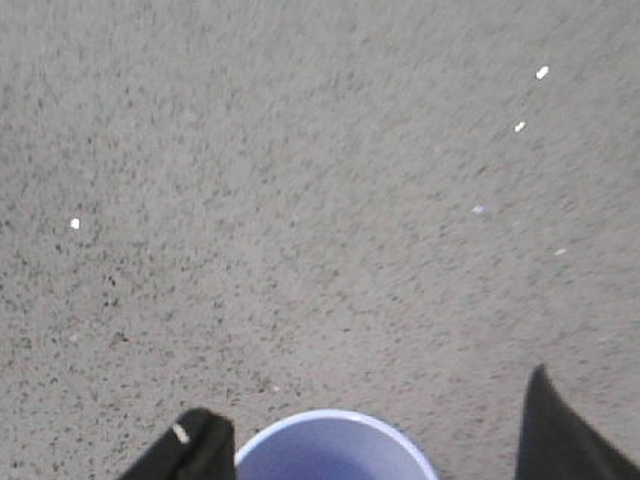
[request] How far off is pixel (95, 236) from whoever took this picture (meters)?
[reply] 0.412 meters
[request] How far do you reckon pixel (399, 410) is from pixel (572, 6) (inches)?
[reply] 12.4 inches
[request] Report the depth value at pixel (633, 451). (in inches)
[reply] 14.1 inches
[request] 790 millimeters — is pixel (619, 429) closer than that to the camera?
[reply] Yep
